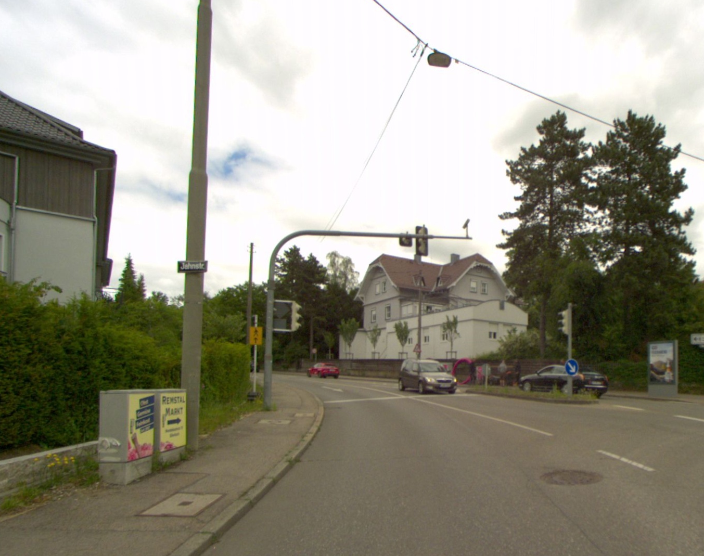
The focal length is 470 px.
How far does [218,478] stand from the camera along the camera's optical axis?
6804 mm

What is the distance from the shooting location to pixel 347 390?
24597 millimetres

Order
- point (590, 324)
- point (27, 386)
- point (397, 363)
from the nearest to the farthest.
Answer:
point (27, 386) → point (590, 324) → point (397, 363)

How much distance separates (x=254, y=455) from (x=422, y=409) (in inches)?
311

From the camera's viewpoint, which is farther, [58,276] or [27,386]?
[58,276]

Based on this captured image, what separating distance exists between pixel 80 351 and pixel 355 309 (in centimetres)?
6470

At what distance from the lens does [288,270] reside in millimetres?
71517

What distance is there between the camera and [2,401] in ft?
20.6

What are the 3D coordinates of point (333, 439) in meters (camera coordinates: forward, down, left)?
(10.48, 3.59, 0.35)

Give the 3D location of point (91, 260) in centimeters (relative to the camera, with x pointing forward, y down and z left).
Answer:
(2246, -44, 1018)

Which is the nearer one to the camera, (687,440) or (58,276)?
(687,440)

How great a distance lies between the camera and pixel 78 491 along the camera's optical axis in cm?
595

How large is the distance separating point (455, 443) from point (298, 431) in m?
3.85

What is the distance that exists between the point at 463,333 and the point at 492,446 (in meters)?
34.6

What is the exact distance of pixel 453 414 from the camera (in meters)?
13.4

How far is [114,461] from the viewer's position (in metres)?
5.94

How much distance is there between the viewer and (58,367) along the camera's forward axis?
284 inches

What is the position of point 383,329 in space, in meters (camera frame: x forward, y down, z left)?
(50.55, 5.42, -3.74)

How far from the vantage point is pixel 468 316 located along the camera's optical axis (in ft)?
137

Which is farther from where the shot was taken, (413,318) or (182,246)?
(413,318)

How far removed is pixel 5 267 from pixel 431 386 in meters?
16.7

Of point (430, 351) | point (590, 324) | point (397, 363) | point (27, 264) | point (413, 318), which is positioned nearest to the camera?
point (27, 264)

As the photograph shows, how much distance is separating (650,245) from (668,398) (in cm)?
918
